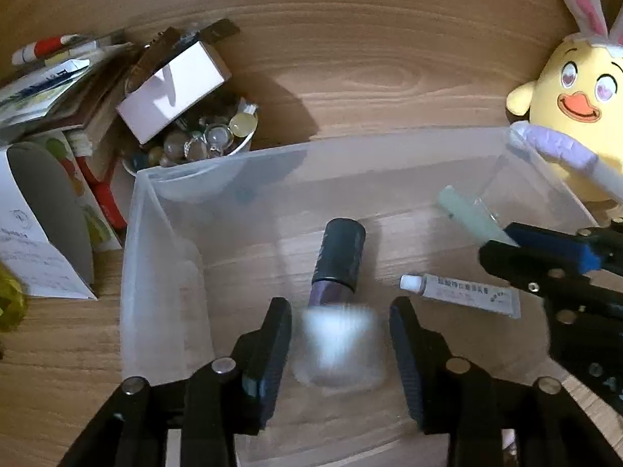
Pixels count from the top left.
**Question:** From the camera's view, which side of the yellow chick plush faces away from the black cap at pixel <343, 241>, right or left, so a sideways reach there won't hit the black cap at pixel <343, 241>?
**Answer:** right

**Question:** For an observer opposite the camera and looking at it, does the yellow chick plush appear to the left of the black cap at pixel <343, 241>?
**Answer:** yes

